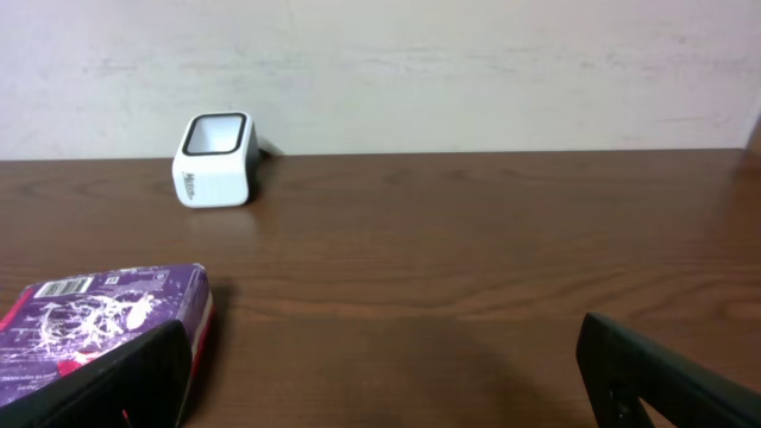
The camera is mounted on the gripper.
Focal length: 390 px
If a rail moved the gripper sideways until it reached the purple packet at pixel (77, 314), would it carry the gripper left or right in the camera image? left
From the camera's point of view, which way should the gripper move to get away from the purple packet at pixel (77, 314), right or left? right
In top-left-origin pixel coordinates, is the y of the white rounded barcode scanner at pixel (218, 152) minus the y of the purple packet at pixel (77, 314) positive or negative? negative
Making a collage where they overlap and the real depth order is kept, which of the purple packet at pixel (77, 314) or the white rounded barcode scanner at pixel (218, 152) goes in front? the purple packet
